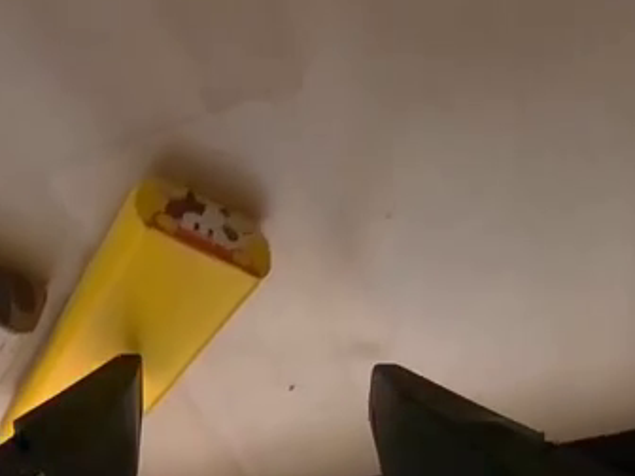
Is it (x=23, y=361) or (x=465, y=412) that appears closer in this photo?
(x=465, y=412)

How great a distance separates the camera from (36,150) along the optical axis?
9.4cm

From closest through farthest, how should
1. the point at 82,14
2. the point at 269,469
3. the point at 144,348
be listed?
1. the point at 82,14
2. the point at 144,348
3. the point at 269,469

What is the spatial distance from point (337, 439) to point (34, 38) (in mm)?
109

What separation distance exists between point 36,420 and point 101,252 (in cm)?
3.7

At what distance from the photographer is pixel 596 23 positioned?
0.301 feet

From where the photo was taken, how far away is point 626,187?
4.28 inches

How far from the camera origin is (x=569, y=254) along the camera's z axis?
0.383 ft

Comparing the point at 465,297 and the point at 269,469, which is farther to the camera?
the point at 269,469

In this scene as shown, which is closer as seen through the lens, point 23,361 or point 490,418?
point 490,418

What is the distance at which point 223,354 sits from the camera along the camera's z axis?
0.126 metres

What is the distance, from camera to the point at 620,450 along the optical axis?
15.0 centimetres

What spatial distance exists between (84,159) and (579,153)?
7.8 cm

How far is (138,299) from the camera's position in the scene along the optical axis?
99mm

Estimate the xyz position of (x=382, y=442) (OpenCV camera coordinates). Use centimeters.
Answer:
(1.0, 3.4, 10.1)

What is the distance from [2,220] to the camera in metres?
0.101

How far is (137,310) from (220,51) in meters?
0.044

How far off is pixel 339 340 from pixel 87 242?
0.176ft

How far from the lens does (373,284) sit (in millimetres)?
118

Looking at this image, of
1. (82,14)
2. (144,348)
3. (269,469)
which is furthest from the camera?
(269,469)

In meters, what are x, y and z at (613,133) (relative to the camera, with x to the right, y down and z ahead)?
(0.044, -0.016, 0.102)

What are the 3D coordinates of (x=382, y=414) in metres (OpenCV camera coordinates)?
(0.010, 0.029, 0.101)
